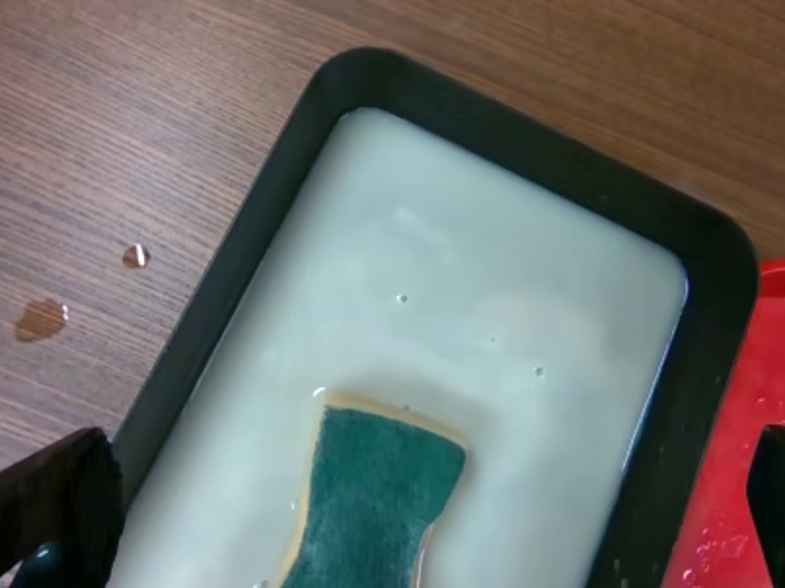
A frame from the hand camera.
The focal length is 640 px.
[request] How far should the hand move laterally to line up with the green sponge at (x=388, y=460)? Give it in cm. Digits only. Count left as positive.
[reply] 1.8
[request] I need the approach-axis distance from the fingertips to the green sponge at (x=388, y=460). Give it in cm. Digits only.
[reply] 11.2
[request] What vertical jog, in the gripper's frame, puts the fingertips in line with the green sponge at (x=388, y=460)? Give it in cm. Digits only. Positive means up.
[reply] -11.4
